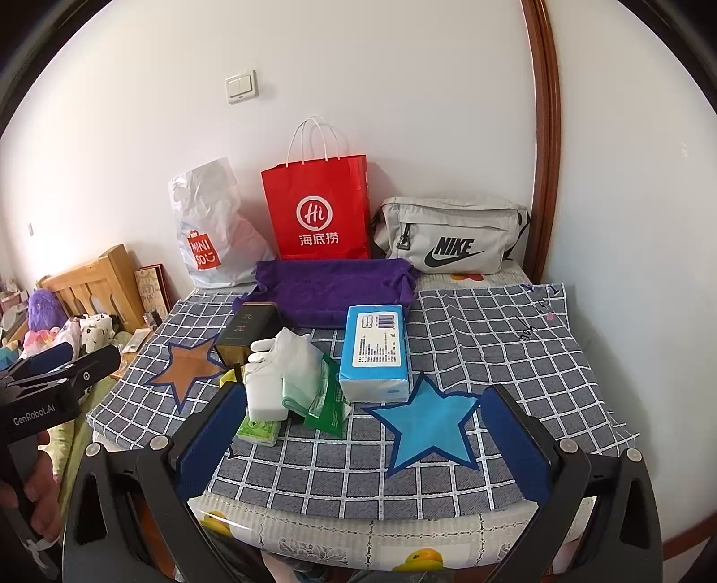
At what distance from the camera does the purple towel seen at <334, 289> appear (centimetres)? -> 61.3 cm
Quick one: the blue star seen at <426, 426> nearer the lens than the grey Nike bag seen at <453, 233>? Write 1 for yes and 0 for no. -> 1
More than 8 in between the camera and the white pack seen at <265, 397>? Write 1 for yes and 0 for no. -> 1
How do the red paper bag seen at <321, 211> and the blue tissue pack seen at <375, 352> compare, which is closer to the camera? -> the blue tissue pack
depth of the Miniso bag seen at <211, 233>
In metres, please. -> 0.547 m
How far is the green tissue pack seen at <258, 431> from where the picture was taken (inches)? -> 12.2 in
